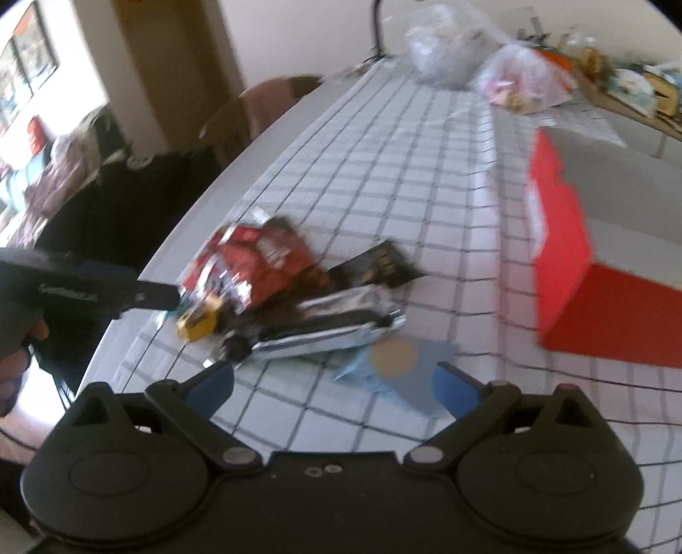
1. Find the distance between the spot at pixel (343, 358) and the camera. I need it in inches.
Approx. 9.7 in.
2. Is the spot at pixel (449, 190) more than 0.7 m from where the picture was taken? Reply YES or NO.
NO.
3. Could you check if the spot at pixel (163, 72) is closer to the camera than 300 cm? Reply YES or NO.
YES.
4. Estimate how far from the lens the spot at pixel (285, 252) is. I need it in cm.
Approx. 27.0 cm.
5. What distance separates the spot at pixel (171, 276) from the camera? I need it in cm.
Approx. 35.9 cm.
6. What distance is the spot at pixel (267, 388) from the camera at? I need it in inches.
Approx. 9.7 in.
